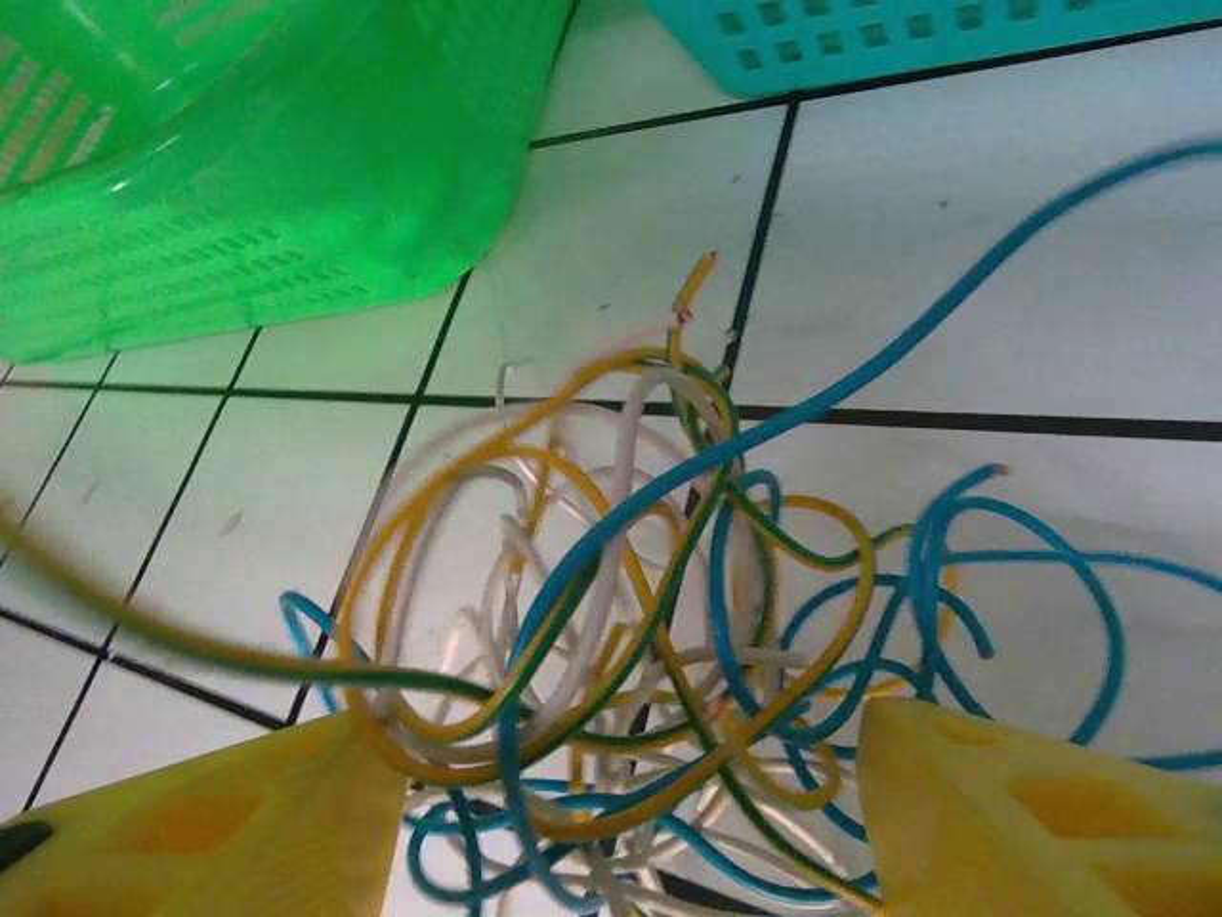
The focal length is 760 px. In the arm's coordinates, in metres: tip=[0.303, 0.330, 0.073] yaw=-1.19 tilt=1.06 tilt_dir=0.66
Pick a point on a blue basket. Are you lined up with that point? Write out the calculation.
Blue basket: at (760, 46)
Going straight down, the gripper lands at: (768, 796)
Error right in the picture ~ 0.029 m
Error up in the picture ~ 0.172 m
Picture right, in the arm's axes = (cos(yaw), sin(yaw)) = (cos(-1.19), sin(-1.19)) = (0.372, -0.928)
Picture up, in the arm's axes = (-sin(yaw), cos(yaw)) = (0.928, 0.372)
Move = error right * picture right + error up * picture up = 0.029 * (0.372, -0.928) + 0.172 * (0.928, 0.372) = (0.170, 0.037) m
Goal = tip + move = (0.303, 0.330) + (0.170, 0.037) = (0.473, 0.367) m
Distance to move = sqrt(0.170**2 + 0.037**2) = 0.174 m
Lined up (within 0.02 m)? 0.174 >= 0.02, so no
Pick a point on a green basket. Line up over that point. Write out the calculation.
Green basket: at (222, 163)
Going straight down, the gripper lands at: (768, 796)
Error right in the picture ~ -0.073 m
Error up in the picture ~ 0.116 m
Picture right, in the arm's axes = (cos(yaw), sin(yaw)) = (cos(-1.19), sin(-1.19)) = (0.372, -0.928)
Picture up, in the arm's axes = (-sin(yaw), cos(yaw)) = (0.928, 0.372)
Move = error right * picture right + error up * picture up = -0.073 * (0.372, -0.928) + 0.116 * (0.928, 0.372) = (0.080, 0.111) m
Goal = tip + move = (0.303, 0.330) + (0.080, 0.111) = (0.383, 0.441) m
Distance to move = sqrt(0.080**2 + 0.111**2) = 0.137 m
Lined up before moving (within 0.02 m)? 0.137 >= 0.02, so no
